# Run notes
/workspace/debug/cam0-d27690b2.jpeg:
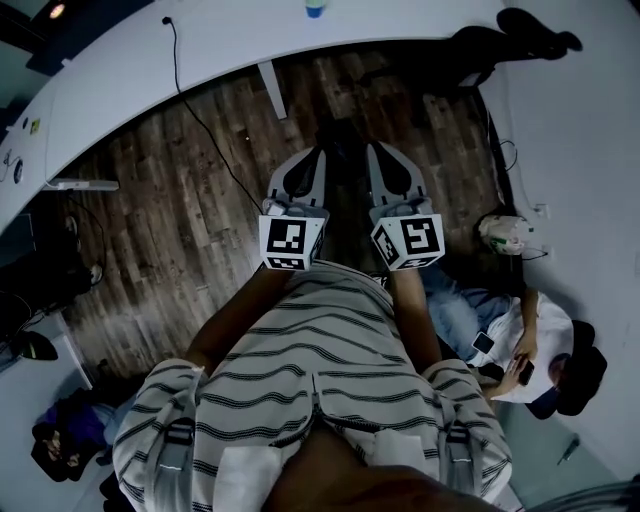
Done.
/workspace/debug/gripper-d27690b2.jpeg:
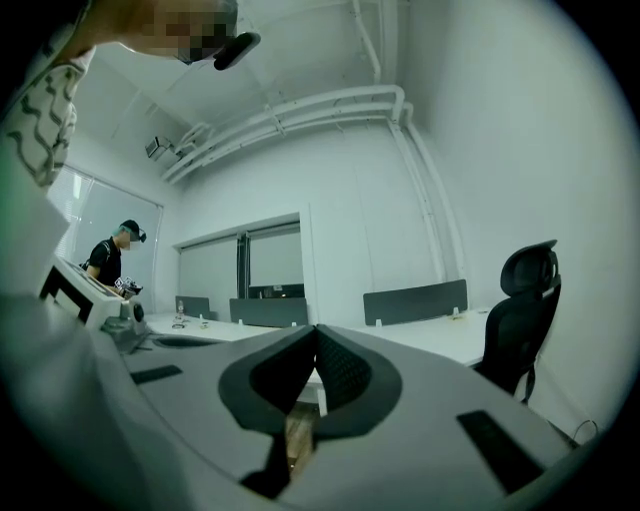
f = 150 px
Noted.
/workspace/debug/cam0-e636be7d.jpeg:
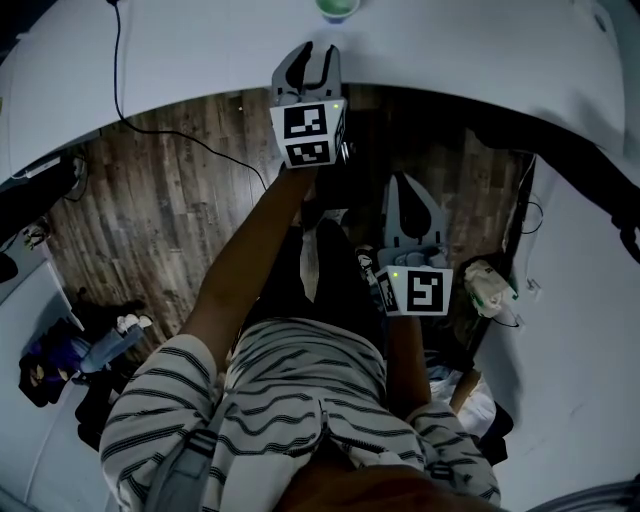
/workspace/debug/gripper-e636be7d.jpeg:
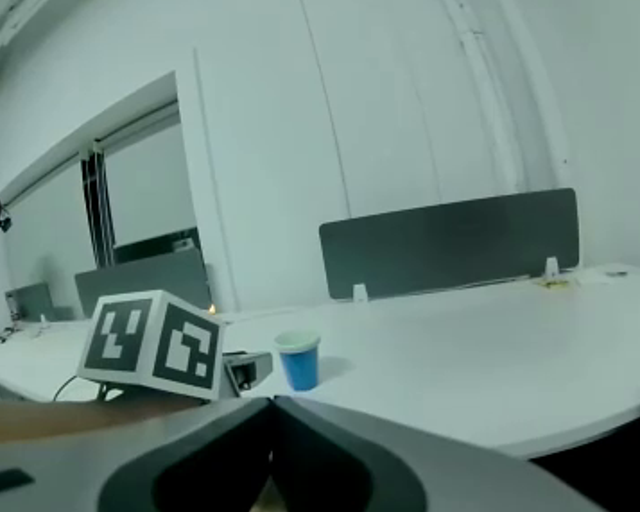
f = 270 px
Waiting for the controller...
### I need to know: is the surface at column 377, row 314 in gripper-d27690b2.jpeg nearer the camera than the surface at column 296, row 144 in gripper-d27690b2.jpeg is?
yes

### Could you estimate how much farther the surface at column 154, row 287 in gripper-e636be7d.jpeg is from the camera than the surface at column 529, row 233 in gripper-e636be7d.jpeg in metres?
0.22 metres

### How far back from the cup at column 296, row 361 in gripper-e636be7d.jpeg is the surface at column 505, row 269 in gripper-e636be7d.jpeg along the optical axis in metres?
0.35 metres

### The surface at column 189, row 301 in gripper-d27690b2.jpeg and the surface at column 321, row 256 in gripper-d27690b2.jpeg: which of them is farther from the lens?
the surface at column 189, row 301 in gripper-d27690b2.jpeg

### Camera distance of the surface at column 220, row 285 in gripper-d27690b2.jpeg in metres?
1.64 metres

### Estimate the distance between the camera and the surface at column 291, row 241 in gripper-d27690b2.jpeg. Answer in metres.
1.55 metres

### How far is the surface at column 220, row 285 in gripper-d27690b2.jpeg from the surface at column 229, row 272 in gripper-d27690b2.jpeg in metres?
0.21 metres

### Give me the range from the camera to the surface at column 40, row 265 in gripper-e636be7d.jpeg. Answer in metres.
1.33 metres

